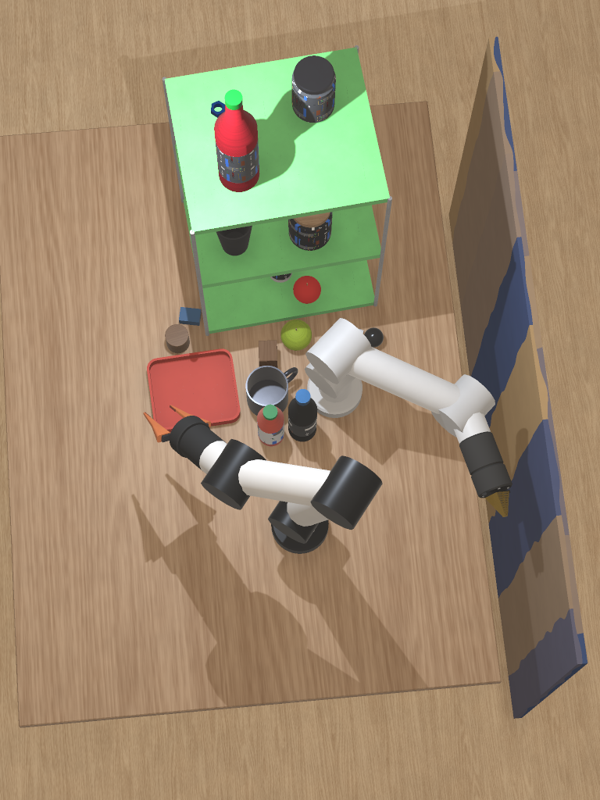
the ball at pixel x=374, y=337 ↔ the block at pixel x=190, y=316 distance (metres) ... 0.4
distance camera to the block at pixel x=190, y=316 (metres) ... 3.6
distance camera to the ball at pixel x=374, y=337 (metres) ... 3.5
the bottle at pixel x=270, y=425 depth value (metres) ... 3.4
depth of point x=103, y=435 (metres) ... 3.5
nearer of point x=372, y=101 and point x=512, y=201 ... point x=512, y=201
